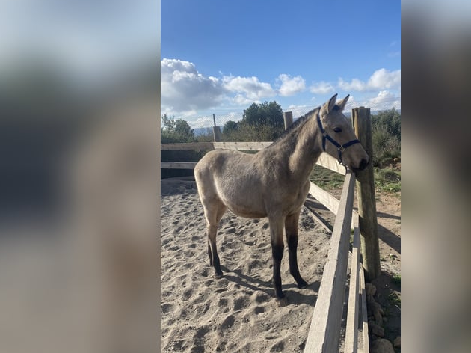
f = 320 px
need width of the wooden fence post at (366, 197)
Tell me briefly.
0.5 ft or so.

How long is the wooden fence post at (366, 197) physically? Answer in a sentence.
It measures roughly 4.8 ft.

